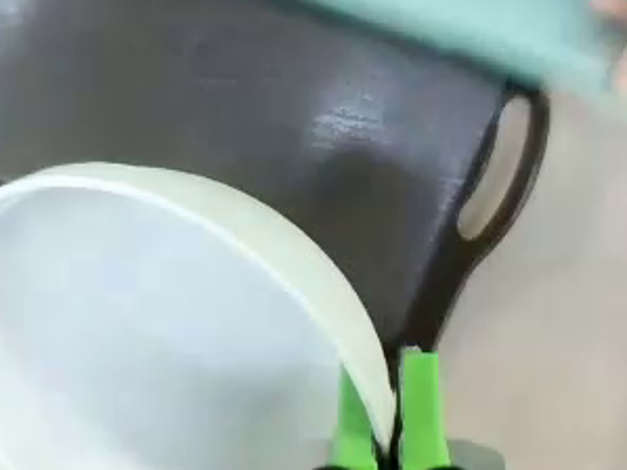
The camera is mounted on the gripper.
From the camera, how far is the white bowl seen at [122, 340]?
176 mm
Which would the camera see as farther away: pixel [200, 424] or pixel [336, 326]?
pixel [200, 424]
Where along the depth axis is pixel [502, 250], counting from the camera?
429 mm
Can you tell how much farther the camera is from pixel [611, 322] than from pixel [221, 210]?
292 mm
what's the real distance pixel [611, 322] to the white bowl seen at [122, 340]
332 mm
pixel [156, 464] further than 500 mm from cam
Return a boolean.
false
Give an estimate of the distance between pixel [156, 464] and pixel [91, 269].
54 mm
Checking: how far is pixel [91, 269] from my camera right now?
168 mm
